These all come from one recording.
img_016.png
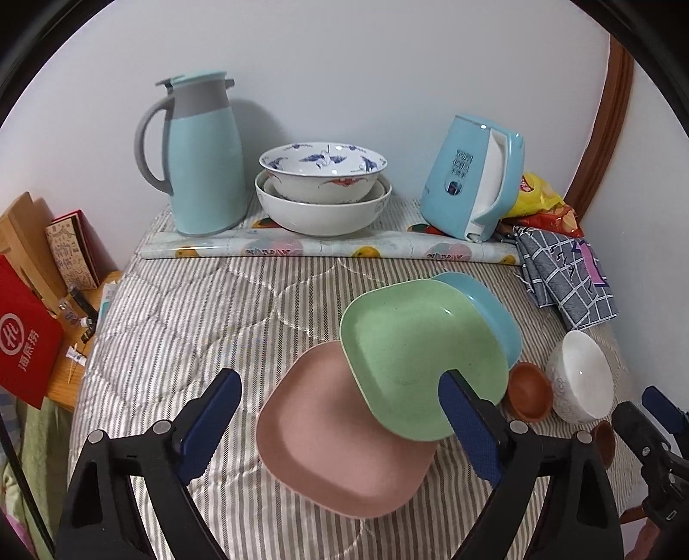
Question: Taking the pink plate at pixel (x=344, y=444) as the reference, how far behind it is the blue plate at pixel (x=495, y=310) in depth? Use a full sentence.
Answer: Taking the pink plate at pixel (x=344, y=444) as the reference, the blue plate at pixel (x=495, y=310) is farther away by 8.9 centimetres.

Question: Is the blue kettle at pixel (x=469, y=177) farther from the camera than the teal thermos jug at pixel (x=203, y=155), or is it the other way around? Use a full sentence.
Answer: Of the two, the blue kettle at pixel (x=469, y=177) and the teal thermos jug at pixel (x=203, y=155), the farther is the blue kettle.

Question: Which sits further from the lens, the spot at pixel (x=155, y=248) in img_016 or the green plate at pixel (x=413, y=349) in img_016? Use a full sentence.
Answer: Depth comparison of the green plate at pixel (x=413, y=349) in img_016 and the spot at pixel (x=155, y=248) in img_016: the farther is the spot at pixel (x=155, y=248) in img_016.

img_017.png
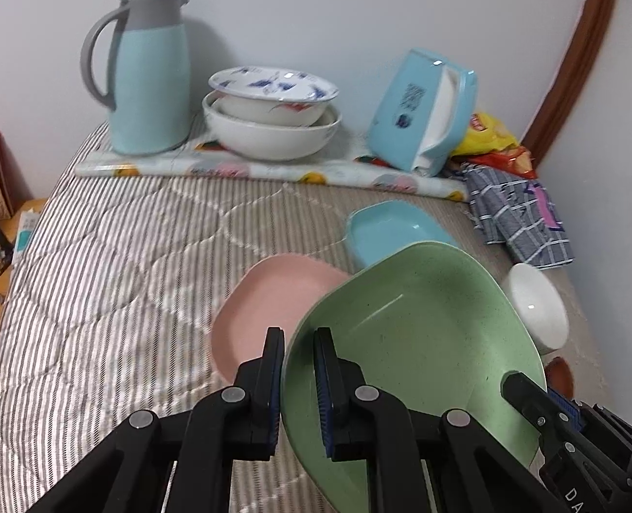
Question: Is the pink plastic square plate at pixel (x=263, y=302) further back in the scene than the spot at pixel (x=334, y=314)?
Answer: Yes

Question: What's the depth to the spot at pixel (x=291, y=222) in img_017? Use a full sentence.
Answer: From the lens, the spot at pixel (x=291, y=222) in img_017 is about 34.7 centimetres away.

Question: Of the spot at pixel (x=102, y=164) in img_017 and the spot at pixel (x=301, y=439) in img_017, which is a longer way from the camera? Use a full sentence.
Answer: For the spot at pixel (x=102, y=164) in img_017 versus the spot at pixel (x=301, y=439) in img_017, the deeper object is the spot at pixel (x=102, y=164) in img_017.

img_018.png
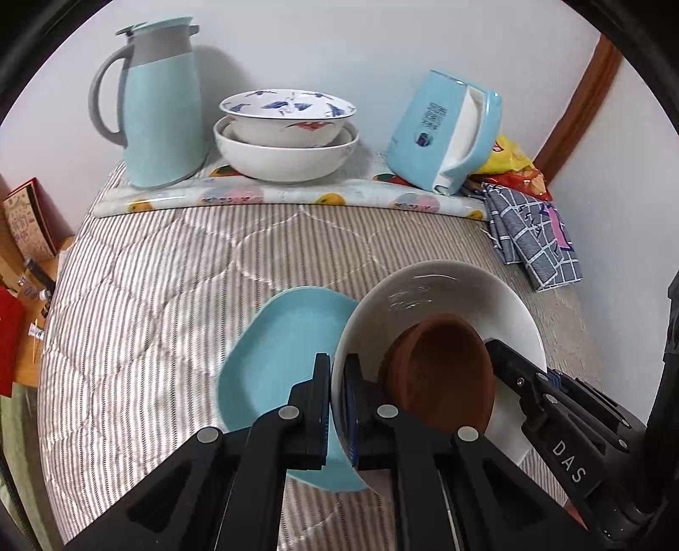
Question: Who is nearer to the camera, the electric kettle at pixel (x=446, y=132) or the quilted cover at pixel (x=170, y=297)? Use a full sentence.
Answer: Of the two, the electric kettle at pixel (x=446, y=132) and the quilted cover at pixel (x=170, y=297), the one nearest the camera is the quilted cover.

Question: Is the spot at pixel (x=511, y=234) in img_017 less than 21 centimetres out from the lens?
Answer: No

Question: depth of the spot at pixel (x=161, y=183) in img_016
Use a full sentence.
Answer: From where the picture was taken, the spot at pixel (x=161, y=183) in img_016 is about 28.1 centimetres away.

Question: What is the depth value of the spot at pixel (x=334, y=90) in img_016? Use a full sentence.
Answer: The scene depth at the spot at pixel (x=334, y=90) in img_016 is 33.3 centimetres.

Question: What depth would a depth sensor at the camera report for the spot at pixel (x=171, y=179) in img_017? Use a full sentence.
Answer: The spot at pixel (x=171, y=179) in img_017 appears at a camera distance of 34.7 centimetres.

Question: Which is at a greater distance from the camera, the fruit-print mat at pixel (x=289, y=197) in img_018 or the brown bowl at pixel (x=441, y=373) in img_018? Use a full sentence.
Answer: In terms of distance to the camera, between the fruit-print mat at pixel (x=289, y=197) in img_018 and the brown bowl at pixel (x=441, y=373) in img_018 the larger belongs to the fruit-print mat.

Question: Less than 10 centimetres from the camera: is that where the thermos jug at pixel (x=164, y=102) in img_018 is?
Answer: No

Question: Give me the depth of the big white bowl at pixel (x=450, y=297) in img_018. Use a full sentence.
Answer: In camera coordinates, the big white bowl at pixel (x=450, y=297) in img_018 has a depth of 13.9 centimetres.

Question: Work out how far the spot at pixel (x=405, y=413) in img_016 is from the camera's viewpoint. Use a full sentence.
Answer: Judging by eye, the spot at pixel (x=405, y=413) in img_016 is 19.5 centimetres from the camera.

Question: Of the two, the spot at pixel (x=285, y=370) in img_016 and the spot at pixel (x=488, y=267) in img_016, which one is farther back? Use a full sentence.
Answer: Of the pair the spot at pixel (x=285, y=370) in img_016 and the spot at pixel (x=488, y=267) in img_016, the one farther out is the spot at pixel (x=488, y=267) in img_016.

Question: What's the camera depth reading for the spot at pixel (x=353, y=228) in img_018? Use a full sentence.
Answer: Relative to the camera, the spot at pixel (x=353, y=228) in img_018 sits at a depth of 31.3 centimetres.

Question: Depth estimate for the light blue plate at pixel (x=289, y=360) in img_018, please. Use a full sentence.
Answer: From where the picture was taken, the light blue plate at pixel (x=289, y=360) in img_018 is about 20.3 centimetres away.

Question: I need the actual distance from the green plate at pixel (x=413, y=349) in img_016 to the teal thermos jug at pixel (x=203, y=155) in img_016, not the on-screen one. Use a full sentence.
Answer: The teal thermos jug at pixel (x=203, y=155) in img_016 lies at a distance from the green plate at pixel (x=413, y=349) in img_016 of about 34.2 centimetres.

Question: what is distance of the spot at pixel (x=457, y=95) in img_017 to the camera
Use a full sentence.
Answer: From the lens, the spot at pixel (x=457, y=95) in img_017 is about 33.3 centimetres away.

